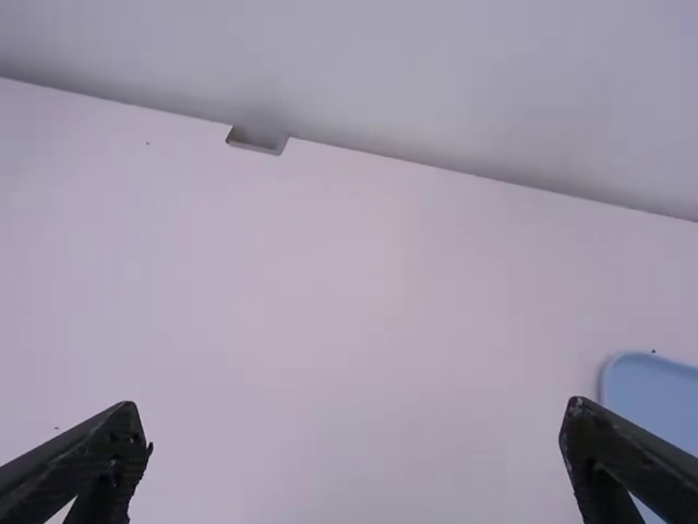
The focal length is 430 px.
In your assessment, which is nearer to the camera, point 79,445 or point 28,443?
point 79,445

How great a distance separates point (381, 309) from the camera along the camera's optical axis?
14.64 inches

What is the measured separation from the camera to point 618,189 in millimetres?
463

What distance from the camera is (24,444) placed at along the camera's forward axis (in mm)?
301

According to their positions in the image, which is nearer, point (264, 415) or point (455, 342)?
point (264, 415)

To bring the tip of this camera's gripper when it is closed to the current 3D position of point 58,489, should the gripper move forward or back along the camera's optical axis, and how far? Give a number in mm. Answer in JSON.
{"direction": "back", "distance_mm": 26}

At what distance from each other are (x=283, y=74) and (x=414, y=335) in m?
0.298

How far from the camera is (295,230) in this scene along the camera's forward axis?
0.410m

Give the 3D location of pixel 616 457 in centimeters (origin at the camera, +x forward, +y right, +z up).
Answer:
(7.5, 4.7, -3.4)

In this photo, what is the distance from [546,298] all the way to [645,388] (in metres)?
0.102

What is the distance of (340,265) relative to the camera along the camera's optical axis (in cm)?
39.3

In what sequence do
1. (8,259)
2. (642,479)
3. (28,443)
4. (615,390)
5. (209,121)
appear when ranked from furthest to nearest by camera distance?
(209,121) > (8,259) > (615,390) > (28,443) > (642,479)

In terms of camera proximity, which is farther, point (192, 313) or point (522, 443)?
point (192, 313)

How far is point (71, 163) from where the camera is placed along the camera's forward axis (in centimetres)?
43.9

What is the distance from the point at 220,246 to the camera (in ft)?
1.301

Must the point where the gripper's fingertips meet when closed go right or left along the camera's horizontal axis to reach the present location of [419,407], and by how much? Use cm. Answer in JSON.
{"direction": "right", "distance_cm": 5.3}

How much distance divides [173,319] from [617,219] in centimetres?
44.2

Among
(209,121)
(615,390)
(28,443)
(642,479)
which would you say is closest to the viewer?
(642,479)

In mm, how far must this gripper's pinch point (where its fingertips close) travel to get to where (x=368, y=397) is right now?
247

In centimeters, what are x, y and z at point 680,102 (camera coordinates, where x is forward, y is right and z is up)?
(37.1, 28.9, 14.5)

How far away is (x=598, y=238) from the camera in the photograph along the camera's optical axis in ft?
1.393

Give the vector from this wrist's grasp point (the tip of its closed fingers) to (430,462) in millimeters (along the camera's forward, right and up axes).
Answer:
(215, 57, -107)

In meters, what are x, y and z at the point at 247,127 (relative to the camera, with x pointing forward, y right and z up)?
(0.490, -0.119, 0.161)

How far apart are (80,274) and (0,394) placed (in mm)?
108

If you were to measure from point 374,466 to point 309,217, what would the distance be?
229 mm

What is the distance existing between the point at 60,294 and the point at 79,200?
0.342 feet

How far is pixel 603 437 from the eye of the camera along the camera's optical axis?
79 mm
